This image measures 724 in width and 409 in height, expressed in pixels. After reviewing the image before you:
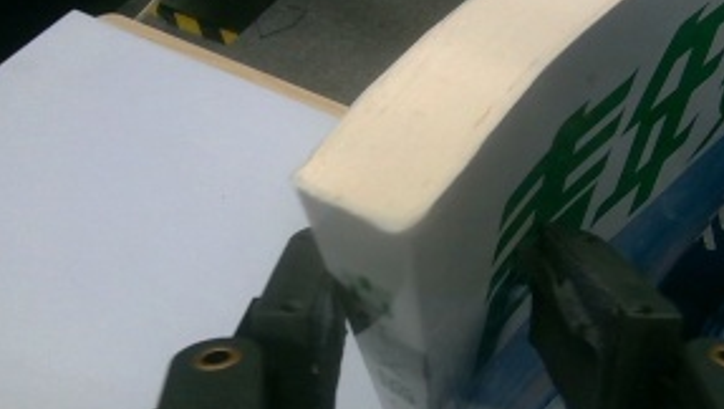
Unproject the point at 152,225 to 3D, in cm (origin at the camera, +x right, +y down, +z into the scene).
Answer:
(-14.7, 1.5, 39.3)

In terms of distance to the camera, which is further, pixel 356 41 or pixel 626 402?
pixel 356 41

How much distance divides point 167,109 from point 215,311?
19.3cm

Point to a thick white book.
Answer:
(561, 64)

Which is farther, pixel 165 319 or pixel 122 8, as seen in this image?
pixel 122 8

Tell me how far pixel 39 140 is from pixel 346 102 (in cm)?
94.3

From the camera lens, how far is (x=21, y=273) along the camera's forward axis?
381 mm

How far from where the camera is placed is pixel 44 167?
43.5 cm

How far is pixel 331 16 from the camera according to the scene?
1.543 meters

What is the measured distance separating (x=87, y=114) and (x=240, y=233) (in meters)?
0.189

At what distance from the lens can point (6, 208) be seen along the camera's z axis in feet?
1.364

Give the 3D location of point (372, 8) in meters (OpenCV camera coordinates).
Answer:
(0.030, -0.541, 1.542)

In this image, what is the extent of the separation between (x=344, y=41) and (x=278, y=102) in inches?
42.52

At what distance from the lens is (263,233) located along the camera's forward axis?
380 mm

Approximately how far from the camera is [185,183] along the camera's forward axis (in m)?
0.413

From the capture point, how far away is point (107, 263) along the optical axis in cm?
37.8

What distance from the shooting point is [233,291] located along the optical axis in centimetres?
35.6

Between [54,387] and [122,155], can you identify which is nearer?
[54,387]
